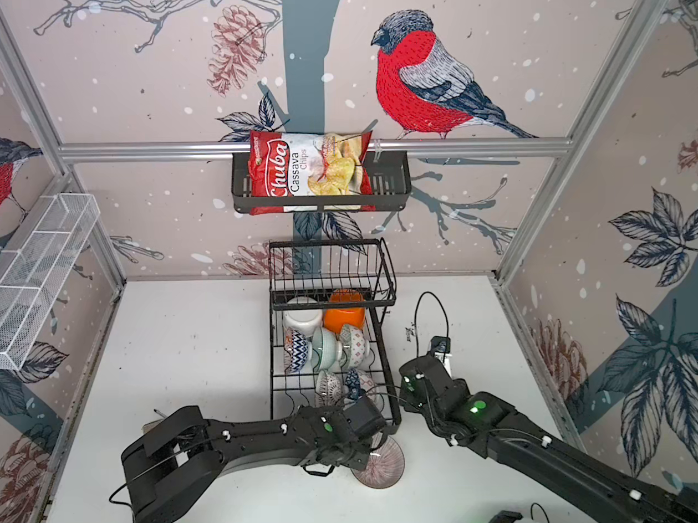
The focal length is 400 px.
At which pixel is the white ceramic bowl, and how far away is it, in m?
(304, 314), 1.040 m
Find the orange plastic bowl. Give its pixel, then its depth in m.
(334, 319), 1.036 m
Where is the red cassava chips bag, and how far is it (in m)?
(281, 165), 0.896 m
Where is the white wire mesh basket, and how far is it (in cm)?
(4, 330), 71.7 cm
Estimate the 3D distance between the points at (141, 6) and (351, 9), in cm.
39.8
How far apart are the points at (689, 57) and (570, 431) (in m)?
0.773
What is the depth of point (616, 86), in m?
0.830
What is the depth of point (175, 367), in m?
1.045
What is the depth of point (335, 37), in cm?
80.6
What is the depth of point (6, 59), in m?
0.781
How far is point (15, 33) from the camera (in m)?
0.778
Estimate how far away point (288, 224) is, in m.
1.149
